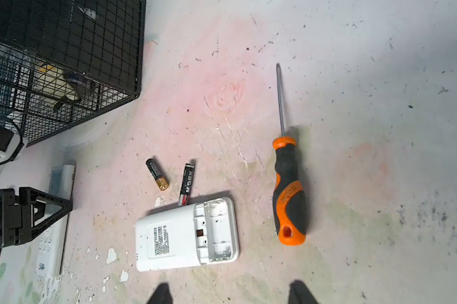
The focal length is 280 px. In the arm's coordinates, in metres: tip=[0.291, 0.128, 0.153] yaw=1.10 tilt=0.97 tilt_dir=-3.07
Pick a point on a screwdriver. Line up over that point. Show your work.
Screwdriver: pixel (288, 195)
Spot straight below the gripper: (338, 263)
Gap right in the picture ≈ -0.023 m
Gap up in the picture ≈ 0.045 m
Picture right, in the arm's axes = (cos(yaw), sin(yaw)) = (cos(1.10), sin(1.10)) = (0.454, 0.891)
Picture up, in the arm's axes = (-sin(yaw), cos(yaw)) = (-0.891, 0.454)
Move = gap right · picture right + gap up · picture up = -0.023 · (0.454, 0.891) + 0.045 · (-0.891, 0.454) = (-0.051, 0.000) m
Goal = tip + move = (0.291, 0.128) + (-0.051, 0.000) = (0.240, 0.128) m
Distance to move = √((-0.051)² + 0.000²) = 0.051 m
Already lined up (within 0.02 m)? 0.051 ≥ 0.02, so no
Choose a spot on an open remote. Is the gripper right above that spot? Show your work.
Open remote: pixel (187, 234)
Spot straight below the gripper: (338, 263)
Gap right in the picture ≈ -0.131 m
Gap up in the picture ≈ 0.020 m
Picture right, in the arm's axes = (cos(yaw), sin(yaw)) = (cos(1.10), sin(1.10)) = (0.454, 0.891)
Picture up, in the arm's axes = (-sin(yaw), cos(yaw)) = (-0.891, 0.454)
Move = gap right · picture right + gap up · picture up = -0.131 · (0.454, 0.891) + 0.020 · (-0.891, 0.454) = (-0.077, -0.108) m
Goal = tip + move = (0.291, 0.128) + (-0.077, -0.108) = (0.214, 0.020) m
Distance to move = √((-0.077)² + (-0.108)²) = 0.133 m
Lined up (within 0.02 m)? 0.133 ≥ 0.02, so no
